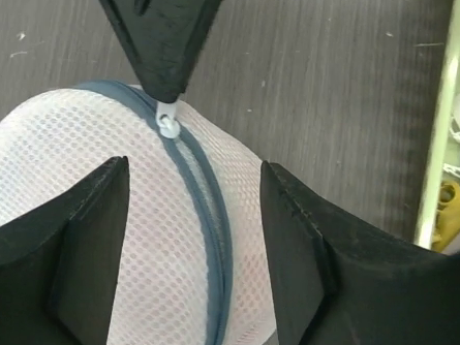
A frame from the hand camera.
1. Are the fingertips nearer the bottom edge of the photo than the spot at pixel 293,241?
no
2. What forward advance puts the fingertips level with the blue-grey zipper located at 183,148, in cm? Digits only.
2.4
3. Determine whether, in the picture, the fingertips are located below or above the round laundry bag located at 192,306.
above
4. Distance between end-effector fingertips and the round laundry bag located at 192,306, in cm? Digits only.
6.4
